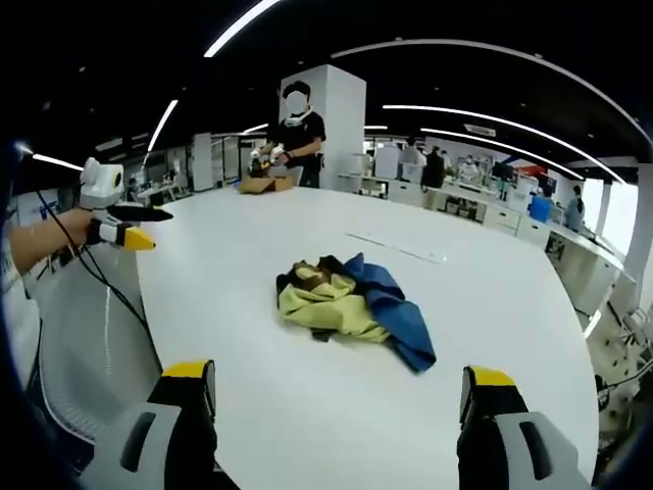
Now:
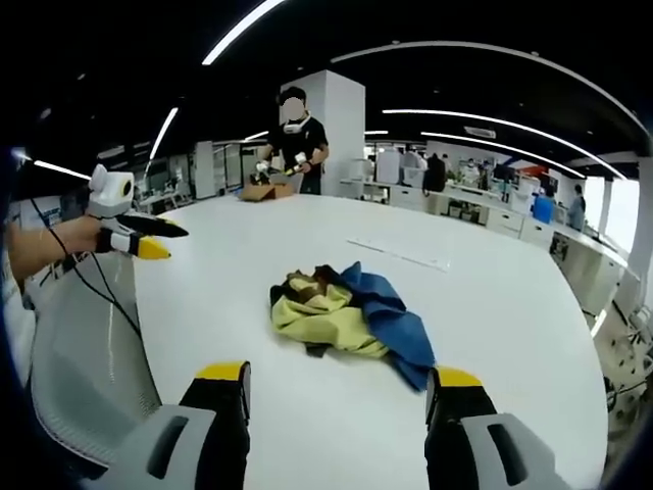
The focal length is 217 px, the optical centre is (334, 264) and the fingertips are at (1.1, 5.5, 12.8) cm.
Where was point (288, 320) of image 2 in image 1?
[295, 306]
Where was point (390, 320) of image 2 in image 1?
[390, 307]
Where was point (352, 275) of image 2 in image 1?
[355, 266]
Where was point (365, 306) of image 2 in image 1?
[368, 294]
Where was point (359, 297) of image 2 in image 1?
[362, 286]
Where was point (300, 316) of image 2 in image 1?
[307, 303]
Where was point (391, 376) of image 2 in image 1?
[392, 359]
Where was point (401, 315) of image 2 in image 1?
[400, 304]
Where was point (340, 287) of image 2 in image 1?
[344, 276]
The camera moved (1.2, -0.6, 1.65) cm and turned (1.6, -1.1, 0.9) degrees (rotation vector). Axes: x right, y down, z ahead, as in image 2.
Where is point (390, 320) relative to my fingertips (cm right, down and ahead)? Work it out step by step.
In image 1: (390, 307)
Lens distortion: small
Without the rotation = (390, 307) rotated by (-1.6, 1.1, -0.9) degrees = (396, 313)
Parallax in y = 313 - 320 = -7 px, too small to triangulate
Depth by eye ≈ 26.0 cm
Right of the camera ≈ 7.0 cm
Down from the camera ≈ 7.0 cm
From the fingertips = (right, down, depth) - fingertips = (7.0, 7.0, 26.0) - (1.1, 5.5, 12.8) = (5.9, 1.5, 13.2) cm
Between the fingers? no
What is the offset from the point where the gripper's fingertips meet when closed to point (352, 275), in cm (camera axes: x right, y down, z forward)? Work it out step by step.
In image 1: (355, 266)
Lens distortion: small
Without the rotation = (355, 266) rotated by (-1.6, 1.1, -0.9) degrees = (359, 272)
Parallax in x = 359 - 352 = 7 px, too small to triangulate
Depth by eye ≈ 31.4 cm
Right of the camera = (x - centre x) * depth / focal length = (352 - 334) * 31.4 / 217 = 2.6 cm
Down from the camera = (y - centre y) * depth / focal length = (275 - 264) * 31.4 / 217 = 1.6 cm
From the fingertips = (right, down, depth) - fingertips = (2.6, 1.6, 31.4) - (1.1, 5.5, 12.8) = (1.5, -3.9, 18.6) cm
Between the fingers? no
